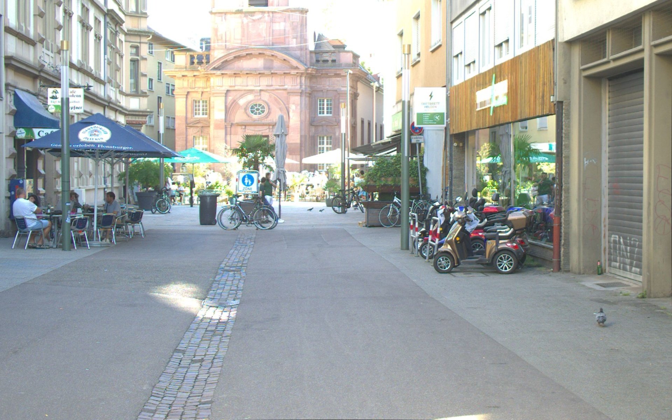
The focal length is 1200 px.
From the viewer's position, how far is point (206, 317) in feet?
47.9

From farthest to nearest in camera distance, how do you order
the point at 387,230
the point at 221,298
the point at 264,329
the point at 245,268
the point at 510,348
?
the point at 387,230
the point at 245,268
the point at 221,298
the point at 264,329
the point at 510,348

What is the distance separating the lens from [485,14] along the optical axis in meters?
27.5

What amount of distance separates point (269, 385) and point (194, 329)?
3.82 m

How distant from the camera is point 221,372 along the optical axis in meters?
10.2

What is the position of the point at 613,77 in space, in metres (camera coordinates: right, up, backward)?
(4.30, 1.97, -18.47)

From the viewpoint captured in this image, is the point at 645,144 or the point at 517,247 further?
the point at 517,247

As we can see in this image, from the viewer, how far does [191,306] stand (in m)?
15.7

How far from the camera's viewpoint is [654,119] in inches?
674

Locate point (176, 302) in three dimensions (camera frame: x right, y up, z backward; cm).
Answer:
(-210, -128, -1598)

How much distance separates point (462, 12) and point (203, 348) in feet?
68.0

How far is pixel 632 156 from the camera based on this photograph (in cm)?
1813

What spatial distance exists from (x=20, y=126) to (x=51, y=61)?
4264 mm

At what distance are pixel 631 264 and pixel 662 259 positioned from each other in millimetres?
2947

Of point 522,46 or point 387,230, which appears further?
point 387,230

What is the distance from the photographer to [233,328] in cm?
1349

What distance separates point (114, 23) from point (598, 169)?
1318 inches

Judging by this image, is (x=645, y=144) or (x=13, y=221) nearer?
(x=645, y=144)

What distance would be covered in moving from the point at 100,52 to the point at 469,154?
1870 cm

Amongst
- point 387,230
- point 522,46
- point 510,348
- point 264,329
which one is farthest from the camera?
point 387,230

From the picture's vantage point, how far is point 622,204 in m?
18.7

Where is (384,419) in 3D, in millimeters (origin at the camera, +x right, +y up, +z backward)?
(336, -1420, -8008)

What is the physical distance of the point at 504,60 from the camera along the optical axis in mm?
25099
